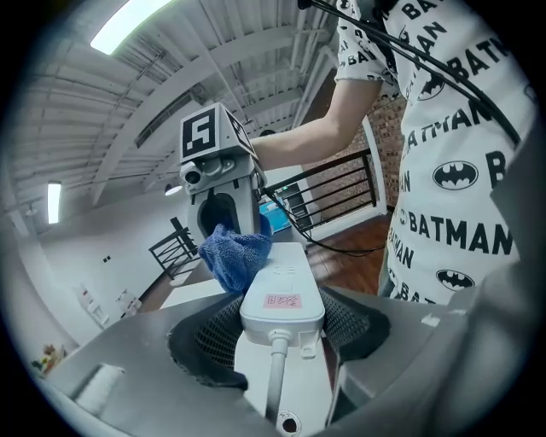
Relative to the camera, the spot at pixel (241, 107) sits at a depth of two hundred forty-one centimetres.
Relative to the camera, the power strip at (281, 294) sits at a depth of nine centimetres.
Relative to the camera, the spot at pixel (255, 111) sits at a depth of two hundred forty-nine centimetres.
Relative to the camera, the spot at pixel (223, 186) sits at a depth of fourteen centimetres.
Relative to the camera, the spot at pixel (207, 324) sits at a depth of five centimetres.
